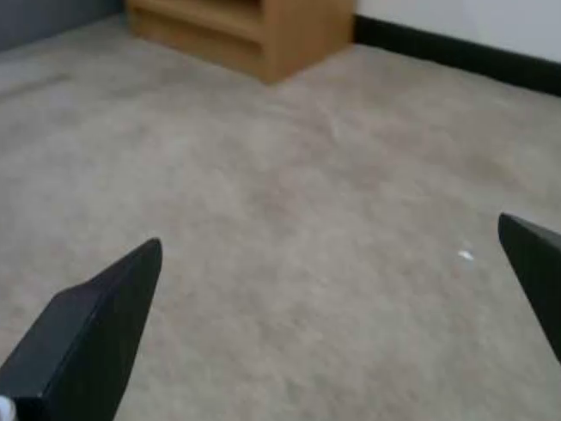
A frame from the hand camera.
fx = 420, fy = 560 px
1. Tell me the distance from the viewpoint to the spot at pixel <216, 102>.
702 millimetres.
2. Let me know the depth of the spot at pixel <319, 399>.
310 millimetres.
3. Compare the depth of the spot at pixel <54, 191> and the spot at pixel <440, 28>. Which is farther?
The spot at pixel <440, 28>.
